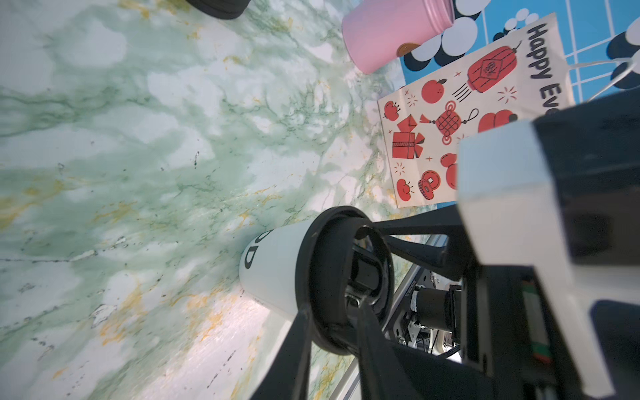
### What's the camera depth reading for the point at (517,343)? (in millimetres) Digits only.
87

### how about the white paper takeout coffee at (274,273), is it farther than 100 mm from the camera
Yes

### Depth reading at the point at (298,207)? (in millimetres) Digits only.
267

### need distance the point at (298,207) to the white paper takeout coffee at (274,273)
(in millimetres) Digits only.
115

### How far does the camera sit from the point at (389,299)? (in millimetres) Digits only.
159

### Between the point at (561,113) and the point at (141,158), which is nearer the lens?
point at (561,113)

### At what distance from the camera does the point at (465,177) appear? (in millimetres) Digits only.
64

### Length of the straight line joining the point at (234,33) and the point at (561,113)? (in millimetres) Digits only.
277

